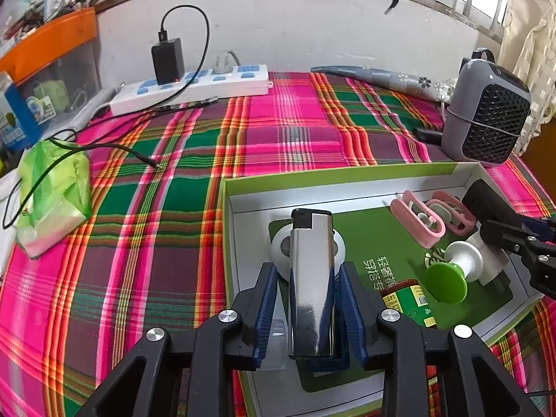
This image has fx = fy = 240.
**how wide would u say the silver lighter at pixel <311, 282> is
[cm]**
It measures about 2.1 cm.

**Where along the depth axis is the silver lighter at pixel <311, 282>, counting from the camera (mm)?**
Its depth is about 113 mm.

